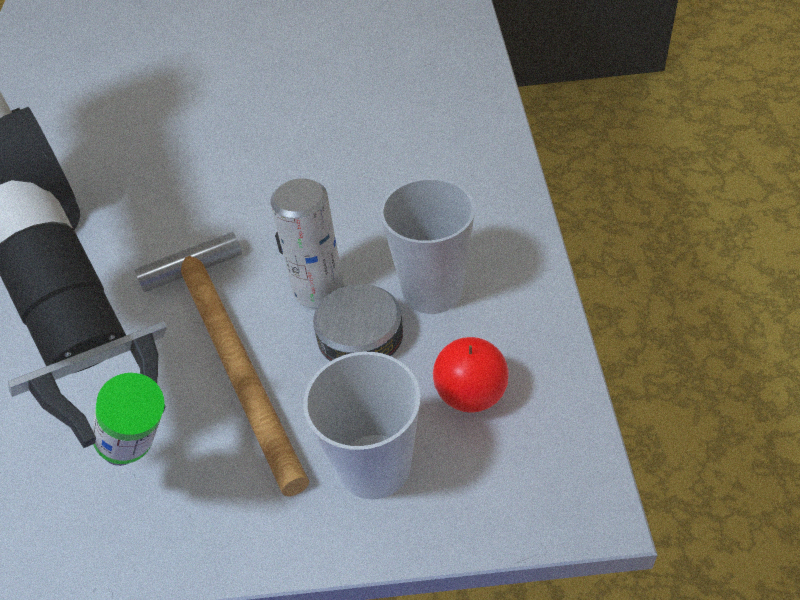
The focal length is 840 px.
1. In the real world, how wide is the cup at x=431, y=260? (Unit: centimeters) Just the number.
7.4
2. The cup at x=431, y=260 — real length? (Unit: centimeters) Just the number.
13.3
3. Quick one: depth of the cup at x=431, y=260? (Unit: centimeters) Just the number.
76.8
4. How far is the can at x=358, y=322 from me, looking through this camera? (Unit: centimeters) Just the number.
79.5
